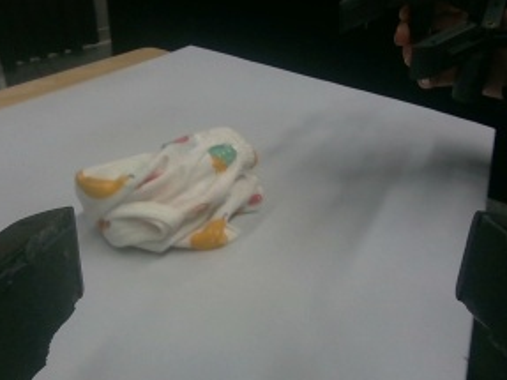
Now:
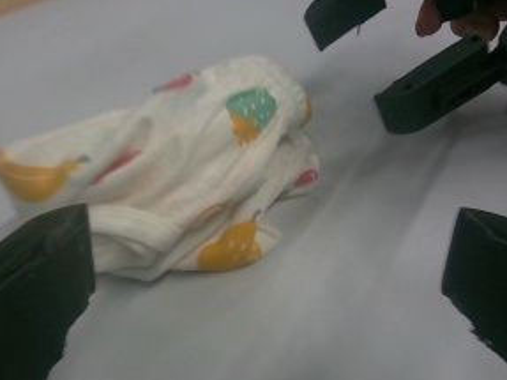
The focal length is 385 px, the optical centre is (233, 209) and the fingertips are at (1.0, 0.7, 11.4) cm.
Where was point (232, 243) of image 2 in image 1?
[210, 231]
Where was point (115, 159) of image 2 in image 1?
[148, 177]
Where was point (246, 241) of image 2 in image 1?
[219, 230]
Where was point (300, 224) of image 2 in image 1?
[252, 227]
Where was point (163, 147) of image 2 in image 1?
[174, 171]
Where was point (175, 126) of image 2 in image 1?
[181, 161]
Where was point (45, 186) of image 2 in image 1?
[109, 189]
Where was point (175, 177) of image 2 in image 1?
[181, 188]
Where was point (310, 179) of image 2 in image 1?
[257, 200]
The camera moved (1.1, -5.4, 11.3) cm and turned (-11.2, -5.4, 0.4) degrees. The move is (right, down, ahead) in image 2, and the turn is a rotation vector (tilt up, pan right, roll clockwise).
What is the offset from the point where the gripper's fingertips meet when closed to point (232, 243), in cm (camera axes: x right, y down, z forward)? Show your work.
Same point in image 1: (210, 231)
Lens distortion: small
With the camera's turn undone = (210, 231) rotated by (11.2, 5.4, -0.4) degrees = (246, 155)
Disparity in y = 155 - 243 = -88 px
Pixels from centre = 155 - 209 = -54 px
Depth = (focal length × move down - pixels from centre × move ahead) / disparity = (385 × (-5.4) - (-54) × 11.3) / (-88) = (-2079 - (-610.2)) / (-88) = -1468.8 / (-88) = 16.7 cm
Right of the camera = (x - centre x) × depth / focal length = (232 - 233) × 16.7 / 385 = 0.0 cm
Down from the camera = (y - centre y) × depth / focal length = (243 - 209) × 16.7 / 385 = 1.5 cm
Offset = (right, down, depth) - fingertips = (0.0, 1.5, 16.7) - (1.0, 0.7, 11.4) = (-1.0, 0.8, 5.3) cm
Is that point where the fingertips would close? no
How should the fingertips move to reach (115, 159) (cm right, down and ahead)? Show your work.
Same point in image 1: (148, 177)
Lens distortion: small
With the camera's turn undone = (148, 177) rotated by (11.2, 5.4, -0.4) degrees = (183, 101)
Disparity in x = 183 - 115 = 68 px
Pixels from centre = 183 - 233 = -50 px
Depth = (focal length × move right - pixels from centre × move ahead) / disparity = (385 × 1.1 - (-50) × 11.3) / 68 = (423.5 - (-565)) / 68 = 988.5 / 68 = 14.5 cm
Right of the camera = (x - centre x) × depth / focal length = (115 - 233) × 14.5 / 385 = -4.4 cm
Down from the camera = (y - centre y) × depth / focal length = (159 - 209) × 14.5 / 385 = -1.9 cm
Offset = (right, down, depth) - fingertips = (-4.4, -1.9, 14.5) - (1.0, 0.7, 11.4) = (-5.4, -2.6, 3.1) cm
Is that point where the fingertips would close? no
